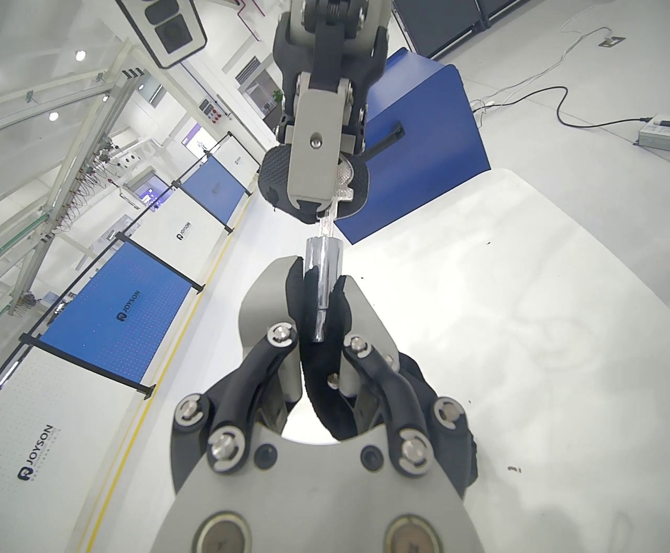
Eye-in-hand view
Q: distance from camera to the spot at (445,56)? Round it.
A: Its depth is about 3.1 metres.
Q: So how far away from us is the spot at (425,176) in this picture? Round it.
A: It's roughly 0.6 metres from the lens.
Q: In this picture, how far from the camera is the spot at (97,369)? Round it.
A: 2.3 metres from the camera.
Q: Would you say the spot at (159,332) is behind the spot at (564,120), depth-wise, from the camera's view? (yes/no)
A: Yes
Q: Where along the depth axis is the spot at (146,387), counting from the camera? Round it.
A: Around 2.5 metres.
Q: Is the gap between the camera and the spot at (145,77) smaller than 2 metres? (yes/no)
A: No
